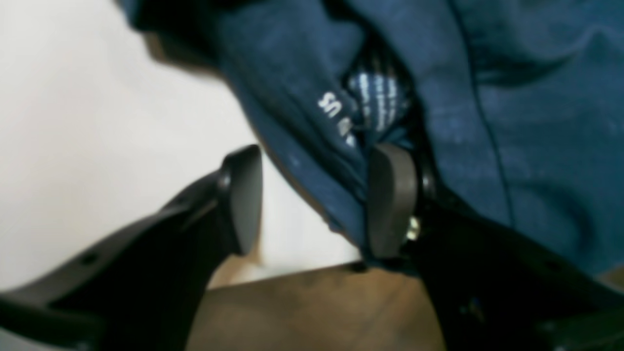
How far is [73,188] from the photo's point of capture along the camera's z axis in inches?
4.08

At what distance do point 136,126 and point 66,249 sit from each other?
6.1 centimetres

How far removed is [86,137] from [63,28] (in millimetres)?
38

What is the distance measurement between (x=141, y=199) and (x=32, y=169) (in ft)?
0.129

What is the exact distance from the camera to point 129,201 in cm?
10.8

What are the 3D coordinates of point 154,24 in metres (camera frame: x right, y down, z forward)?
(-0.059, -0.056, 0.095)

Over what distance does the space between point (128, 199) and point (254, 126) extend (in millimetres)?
61

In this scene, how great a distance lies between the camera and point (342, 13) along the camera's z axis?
9.7 cm

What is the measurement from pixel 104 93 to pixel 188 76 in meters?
0.031

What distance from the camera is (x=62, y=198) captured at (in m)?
0.104

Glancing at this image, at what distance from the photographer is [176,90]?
0.332 feet

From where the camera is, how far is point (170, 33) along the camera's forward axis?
9.7cm

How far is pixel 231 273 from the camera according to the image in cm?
12.8

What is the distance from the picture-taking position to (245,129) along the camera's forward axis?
0.106m

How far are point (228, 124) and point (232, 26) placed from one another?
3.6 cm

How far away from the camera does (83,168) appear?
10.2 centimetres

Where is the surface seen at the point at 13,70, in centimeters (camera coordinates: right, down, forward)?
(-10.7, -3.8, 9.0)

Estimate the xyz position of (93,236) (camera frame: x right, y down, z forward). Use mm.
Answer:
(-94, 24, 110)
